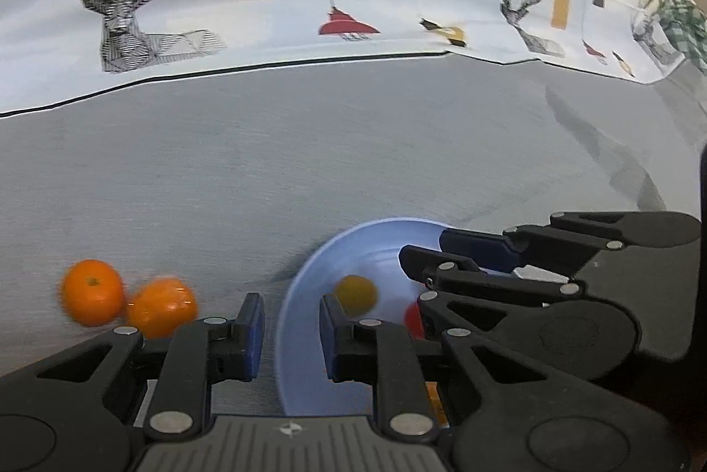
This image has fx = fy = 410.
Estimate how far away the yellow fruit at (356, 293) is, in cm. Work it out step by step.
Actual span ≈ 2.7 cm
Endpoints: (345, 276), (368, 311)
Span in pixels = √((368 − 345)² + (311 − 276)²) = 42 px
Depth = focal length × actual span ÷ span in pixels = 410 × 2.7 ÷ 42 = 26.4 cm
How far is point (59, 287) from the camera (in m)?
0.227
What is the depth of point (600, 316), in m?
0.099
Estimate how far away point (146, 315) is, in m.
0.210
